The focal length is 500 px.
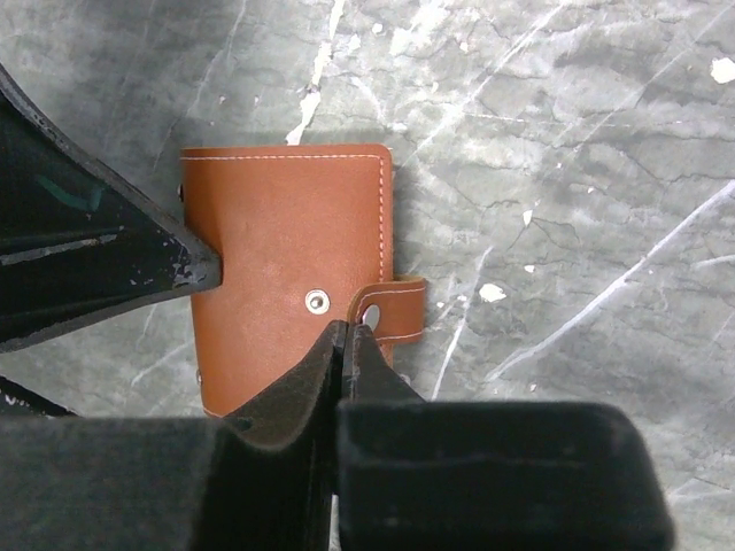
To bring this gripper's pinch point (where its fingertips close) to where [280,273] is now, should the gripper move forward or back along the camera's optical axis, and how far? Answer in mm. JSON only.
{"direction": "forward", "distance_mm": 22}

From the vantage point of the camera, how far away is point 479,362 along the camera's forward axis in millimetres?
182

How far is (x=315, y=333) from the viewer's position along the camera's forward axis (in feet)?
0.567

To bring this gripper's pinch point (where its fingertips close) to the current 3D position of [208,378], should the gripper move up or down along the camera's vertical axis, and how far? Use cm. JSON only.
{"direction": "down", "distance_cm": 2.1}

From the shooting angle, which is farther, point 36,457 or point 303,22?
point 303,22

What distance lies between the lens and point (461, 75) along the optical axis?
0.160 m

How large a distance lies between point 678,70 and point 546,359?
0.328 ft

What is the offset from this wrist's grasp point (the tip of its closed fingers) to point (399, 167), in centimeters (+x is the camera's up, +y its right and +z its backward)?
(5.5, 1.6, -2.2)

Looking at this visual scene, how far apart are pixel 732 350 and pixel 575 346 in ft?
0.159

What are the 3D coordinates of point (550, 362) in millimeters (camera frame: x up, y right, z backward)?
(-31, 65, -176)

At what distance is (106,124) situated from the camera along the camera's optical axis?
193 mm

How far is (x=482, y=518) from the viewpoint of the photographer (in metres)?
0.029

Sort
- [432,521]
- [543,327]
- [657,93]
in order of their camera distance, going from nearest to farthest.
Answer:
[432,521] < [657,93] < [543,327]

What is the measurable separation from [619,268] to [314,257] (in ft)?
0.332

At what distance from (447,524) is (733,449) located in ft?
0.626

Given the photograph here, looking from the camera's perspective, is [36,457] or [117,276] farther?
[117,276]

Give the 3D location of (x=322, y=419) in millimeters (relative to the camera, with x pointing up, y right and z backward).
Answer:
(-23, -7, -81)

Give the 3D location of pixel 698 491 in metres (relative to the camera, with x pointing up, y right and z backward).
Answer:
(-0.077, 0.118, -0.176)

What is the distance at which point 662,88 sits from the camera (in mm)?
148

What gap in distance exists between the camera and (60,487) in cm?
3.1

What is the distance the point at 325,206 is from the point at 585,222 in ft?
0.279

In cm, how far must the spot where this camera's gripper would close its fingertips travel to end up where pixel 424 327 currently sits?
4.3

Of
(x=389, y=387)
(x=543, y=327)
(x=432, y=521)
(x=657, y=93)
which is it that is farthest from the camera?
(x=543, y=327)

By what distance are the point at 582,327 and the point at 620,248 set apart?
0.097 ft

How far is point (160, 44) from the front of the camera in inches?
7.09

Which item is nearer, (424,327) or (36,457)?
(36,457)

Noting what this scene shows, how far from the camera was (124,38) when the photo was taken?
7.19 inches
